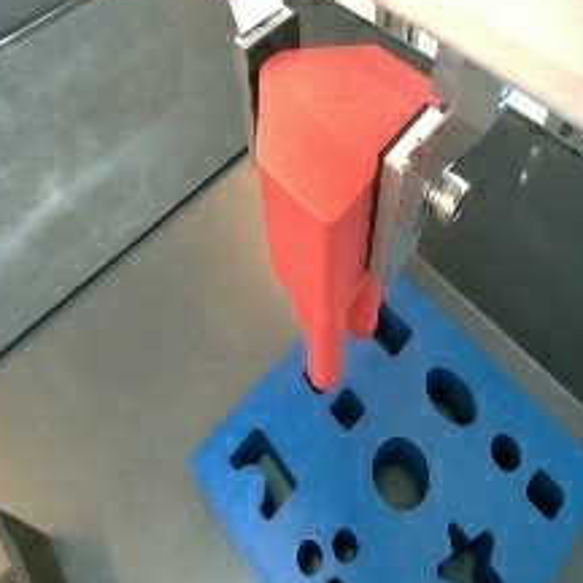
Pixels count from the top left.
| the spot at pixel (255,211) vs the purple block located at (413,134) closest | No purple block in view. |
